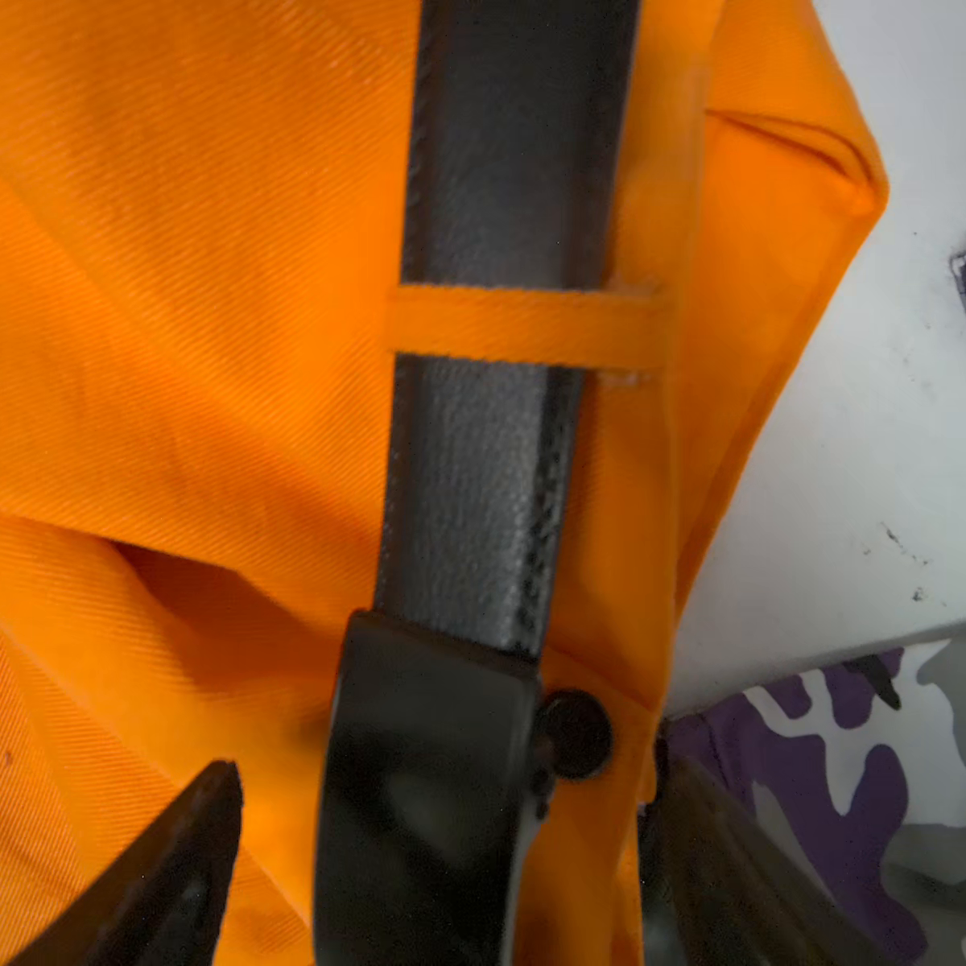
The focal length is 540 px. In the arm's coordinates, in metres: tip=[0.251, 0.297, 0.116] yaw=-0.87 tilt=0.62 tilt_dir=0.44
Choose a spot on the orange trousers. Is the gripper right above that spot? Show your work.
Orange trousers: at (51, 219)
Going straight down, the gripper lands at: (405, 666)
Error right in the picture ≈ -0.065 m
Error up in the picture ≈ 0.085 m
Picture right, in the arm's axes = (cos(yaw), sin(yaw)) = (cos(-0.87), sin(-0.87)) = (0.645, -0.764)
Picture up, in the arm's axes = (-sin(yaw), cos(yaw)) = (0.764, 0.645)
Move = error right × picture right + error up × picture up = -0.065 × (0.645, -0.764) + 0.085 × (0.764, 0.645) = (0.023, 0.104) m
Target = tip + move = (0.251, 0.297) + (0.023, 0.104) = (0.274, 0.401) m
Length of the move = √(0.023² + 0.104²) = 0.107 m
Lined up (within 0.02 m)? 0.107 ≥ 0.02, so no
